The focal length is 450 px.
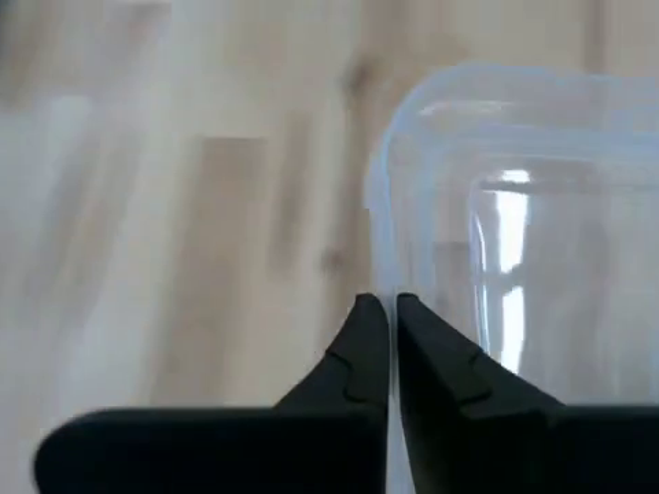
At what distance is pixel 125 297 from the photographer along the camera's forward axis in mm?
247

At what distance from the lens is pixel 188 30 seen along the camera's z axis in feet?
0.93

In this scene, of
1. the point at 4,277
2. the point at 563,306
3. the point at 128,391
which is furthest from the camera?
the point at 4,277

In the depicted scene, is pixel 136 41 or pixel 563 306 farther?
pixel 136 41

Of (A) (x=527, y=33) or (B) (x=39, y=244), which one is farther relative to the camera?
(B) (x=39, y=244)

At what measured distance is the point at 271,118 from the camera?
0.838 feet

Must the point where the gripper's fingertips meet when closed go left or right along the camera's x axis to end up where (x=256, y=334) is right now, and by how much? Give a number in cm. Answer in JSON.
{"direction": "left", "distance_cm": 5.1}

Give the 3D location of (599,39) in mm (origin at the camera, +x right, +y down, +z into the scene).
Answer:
(141, -109, 226)

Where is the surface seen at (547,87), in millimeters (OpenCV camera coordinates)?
(112, -82, 224)

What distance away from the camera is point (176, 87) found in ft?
0.90

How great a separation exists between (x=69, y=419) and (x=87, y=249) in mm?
92

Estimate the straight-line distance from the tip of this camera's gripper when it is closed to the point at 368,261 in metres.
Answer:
0.12

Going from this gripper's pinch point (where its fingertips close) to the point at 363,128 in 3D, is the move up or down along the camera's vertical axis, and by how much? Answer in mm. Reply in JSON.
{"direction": "up", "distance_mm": 83}

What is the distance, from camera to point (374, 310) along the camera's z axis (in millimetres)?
93

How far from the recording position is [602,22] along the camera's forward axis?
0.23 meters

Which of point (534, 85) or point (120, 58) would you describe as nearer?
point (534, 85)

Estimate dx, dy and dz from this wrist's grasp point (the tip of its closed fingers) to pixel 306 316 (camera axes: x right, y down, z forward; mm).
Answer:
(-26, 16, 114)

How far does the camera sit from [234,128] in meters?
0.26

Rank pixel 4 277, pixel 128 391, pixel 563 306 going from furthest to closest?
pixel 4 277 → pixel 128 391 → pixel 563 306

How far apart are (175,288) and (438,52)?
0.19m

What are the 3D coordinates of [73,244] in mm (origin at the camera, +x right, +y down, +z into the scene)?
(-148, -1, 262)

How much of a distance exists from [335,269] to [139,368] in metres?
0.11

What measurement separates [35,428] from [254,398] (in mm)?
122

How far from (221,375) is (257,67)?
0.578 ft

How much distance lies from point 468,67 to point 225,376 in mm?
203

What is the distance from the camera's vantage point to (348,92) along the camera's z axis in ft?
0.82

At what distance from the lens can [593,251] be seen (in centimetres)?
20.4
